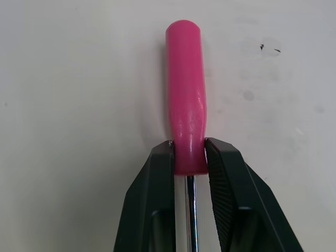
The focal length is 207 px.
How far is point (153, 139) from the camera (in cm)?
11.1
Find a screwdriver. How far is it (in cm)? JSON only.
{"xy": [187, 78], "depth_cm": 10.1}
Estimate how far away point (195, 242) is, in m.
0.086
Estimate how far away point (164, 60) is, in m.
0.126
